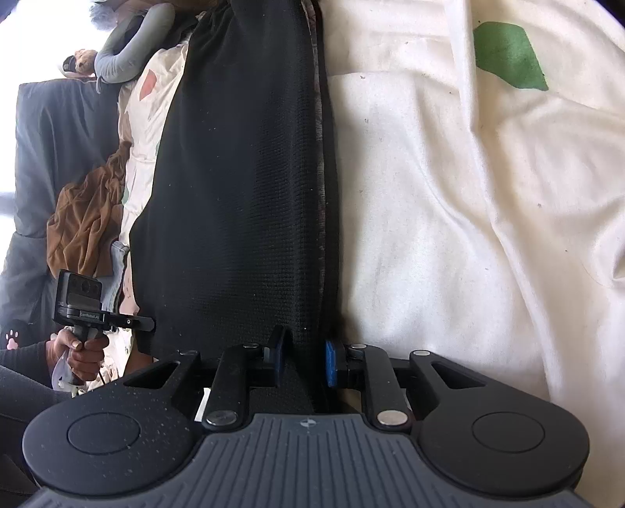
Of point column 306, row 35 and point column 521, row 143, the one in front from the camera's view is point column 521, row 143.
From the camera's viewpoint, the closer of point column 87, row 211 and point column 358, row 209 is point column 358, row 209.
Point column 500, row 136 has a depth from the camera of 0.09 metres.
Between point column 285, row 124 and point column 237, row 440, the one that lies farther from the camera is point column 285, row 124.
